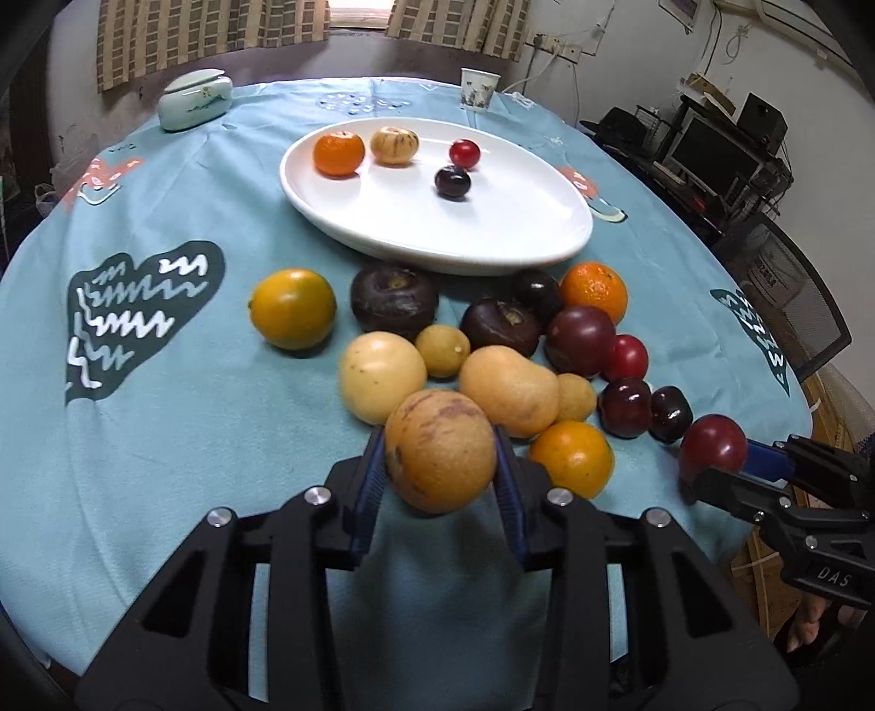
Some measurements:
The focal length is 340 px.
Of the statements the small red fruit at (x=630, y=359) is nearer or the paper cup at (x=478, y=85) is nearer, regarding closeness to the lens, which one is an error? the paper cup is nearer
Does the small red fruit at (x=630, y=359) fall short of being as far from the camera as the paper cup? yes
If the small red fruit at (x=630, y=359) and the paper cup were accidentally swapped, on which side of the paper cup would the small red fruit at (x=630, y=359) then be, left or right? left
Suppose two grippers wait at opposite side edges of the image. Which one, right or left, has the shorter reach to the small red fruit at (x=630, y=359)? right
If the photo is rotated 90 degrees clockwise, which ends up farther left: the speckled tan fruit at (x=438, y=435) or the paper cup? the speckled tan fruit
